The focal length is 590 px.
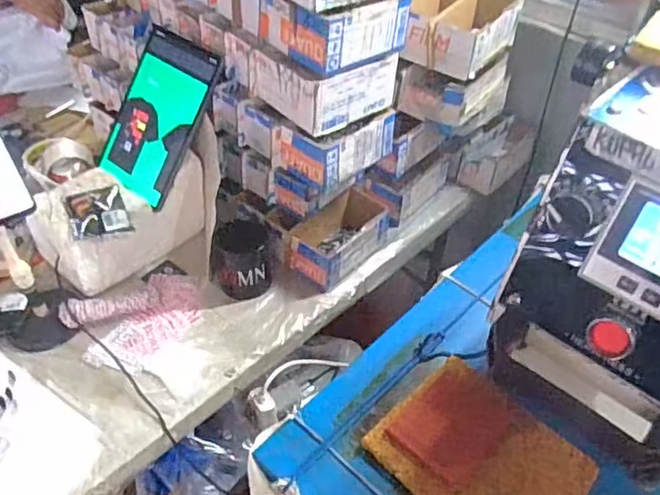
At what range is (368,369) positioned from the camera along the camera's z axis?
59.8cm

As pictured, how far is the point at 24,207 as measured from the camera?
0.695m

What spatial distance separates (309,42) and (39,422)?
1.971ft

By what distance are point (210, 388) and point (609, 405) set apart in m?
0.552

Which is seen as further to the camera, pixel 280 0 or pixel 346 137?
pixel 346 137

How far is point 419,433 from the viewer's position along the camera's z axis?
1.731 ft

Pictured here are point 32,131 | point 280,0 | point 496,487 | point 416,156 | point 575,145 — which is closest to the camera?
point 575,145

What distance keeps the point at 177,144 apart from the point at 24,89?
0.832m

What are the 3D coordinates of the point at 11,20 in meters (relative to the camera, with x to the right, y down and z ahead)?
(-0.759, -0.539, 1.434)

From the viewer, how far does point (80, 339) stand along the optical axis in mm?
856

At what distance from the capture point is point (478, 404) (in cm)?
55.4

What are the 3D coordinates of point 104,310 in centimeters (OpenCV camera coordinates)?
(-33.4, 9.4, 87.5)

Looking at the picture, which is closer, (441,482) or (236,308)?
(441,482)

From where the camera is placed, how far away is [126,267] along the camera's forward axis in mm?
933

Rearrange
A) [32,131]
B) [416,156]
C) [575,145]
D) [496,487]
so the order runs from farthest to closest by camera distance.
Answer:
[32,131] > [416,156] > [496,487] > [575,145]

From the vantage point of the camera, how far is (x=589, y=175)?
34.8cm

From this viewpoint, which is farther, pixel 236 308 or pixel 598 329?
pixel 236 308

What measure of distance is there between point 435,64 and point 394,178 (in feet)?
0.638

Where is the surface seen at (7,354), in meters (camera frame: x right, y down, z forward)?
(-0.459, 0.153, 0.841)

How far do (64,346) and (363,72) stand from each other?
57.5 centimetres

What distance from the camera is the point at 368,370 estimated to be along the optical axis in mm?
597

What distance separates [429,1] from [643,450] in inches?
35.07

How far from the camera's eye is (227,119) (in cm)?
93.4
